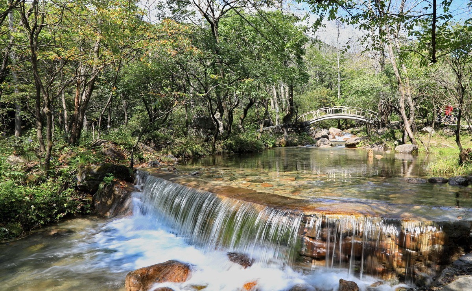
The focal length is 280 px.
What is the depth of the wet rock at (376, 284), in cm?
430.9
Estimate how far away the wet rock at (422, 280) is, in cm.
419.5
